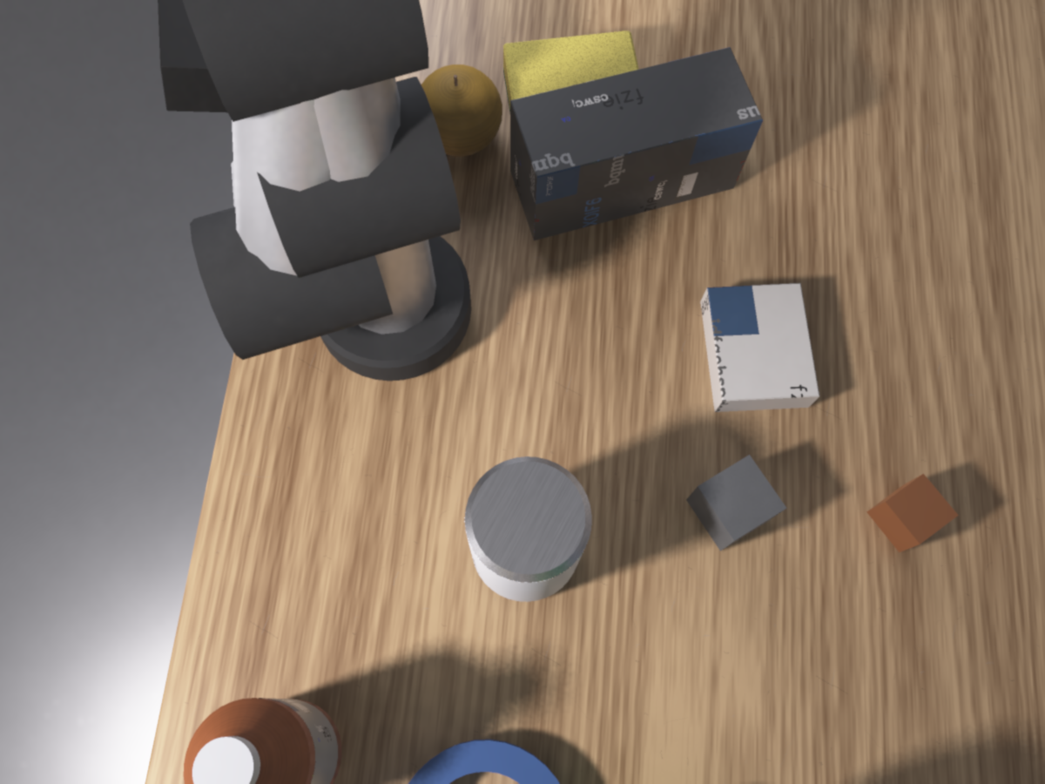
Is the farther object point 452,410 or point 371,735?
point 452,410

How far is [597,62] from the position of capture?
0.73 metres

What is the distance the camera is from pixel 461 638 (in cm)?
61.7

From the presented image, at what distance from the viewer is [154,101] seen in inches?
64.12

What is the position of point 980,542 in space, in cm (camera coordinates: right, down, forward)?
(31.9, 10.5, 64.2)

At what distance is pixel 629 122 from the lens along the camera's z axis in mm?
642

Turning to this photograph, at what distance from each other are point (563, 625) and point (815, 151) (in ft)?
1.40

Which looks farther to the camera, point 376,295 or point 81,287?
point 81,287

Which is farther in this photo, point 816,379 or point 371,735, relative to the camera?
point 816,379

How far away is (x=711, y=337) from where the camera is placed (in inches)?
26.26

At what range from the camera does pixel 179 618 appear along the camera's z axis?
62.0 cm

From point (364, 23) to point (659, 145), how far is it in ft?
0.94

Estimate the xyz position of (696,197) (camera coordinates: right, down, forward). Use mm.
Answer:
(137, -153, 725)

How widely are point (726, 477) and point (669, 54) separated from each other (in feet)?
1.23

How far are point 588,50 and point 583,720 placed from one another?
1.646ft

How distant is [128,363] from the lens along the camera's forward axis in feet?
4.82

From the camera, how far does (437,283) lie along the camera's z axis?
26.08 inches

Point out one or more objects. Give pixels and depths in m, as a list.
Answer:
- cube [735,503]: 0.606 m
